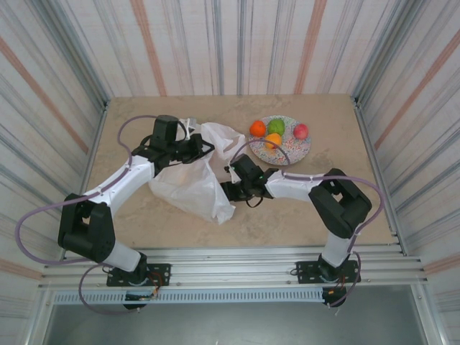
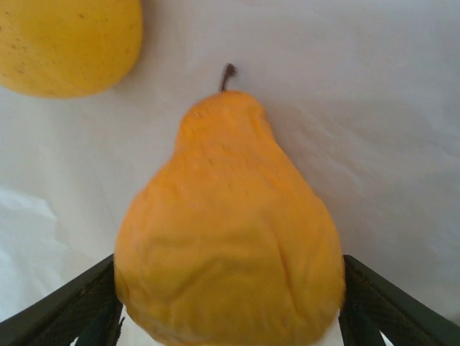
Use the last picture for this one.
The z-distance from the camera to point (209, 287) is 6.9 cm.
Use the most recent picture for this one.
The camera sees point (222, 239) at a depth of 7.1 cm.
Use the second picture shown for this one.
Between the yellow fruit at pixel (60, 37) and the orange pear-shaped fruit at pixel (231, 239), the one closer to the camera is the orange pear-shaped fruit.
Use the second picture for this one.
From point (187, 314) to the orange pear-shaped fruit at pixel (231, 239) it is 2.1 cm.
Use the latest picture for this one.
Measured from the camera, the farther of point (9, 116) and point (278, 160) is point (9, 116).
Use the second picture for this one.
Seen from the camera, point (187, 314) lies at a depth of 7.0 cm.
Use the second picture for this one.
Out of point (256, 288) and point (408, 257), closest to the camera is point (256, 288).
